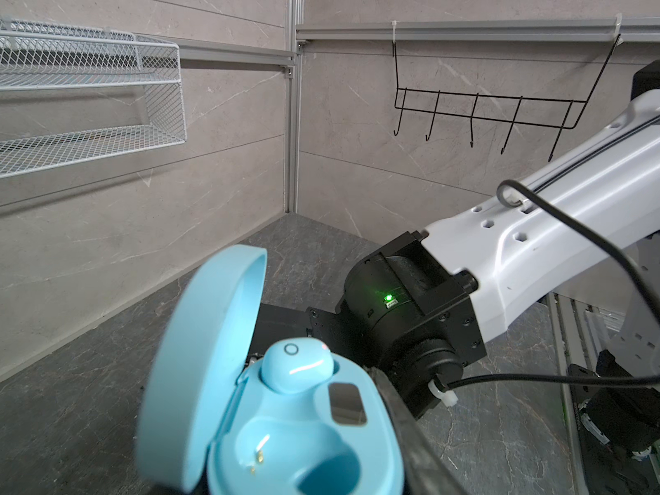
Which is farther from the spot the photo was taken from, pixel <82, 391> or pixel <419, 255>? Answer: Pixel <82, 391>
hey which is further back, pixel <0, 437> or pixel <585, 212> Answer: Pixel <0, 437>
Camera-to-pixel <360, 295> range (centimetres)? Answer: ~18.6 cm
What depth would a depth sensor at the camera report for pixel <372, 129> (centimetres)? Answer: ~73.3 cm
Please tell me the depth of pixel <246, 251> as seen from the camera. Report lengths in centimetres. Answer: ~7.8 cm
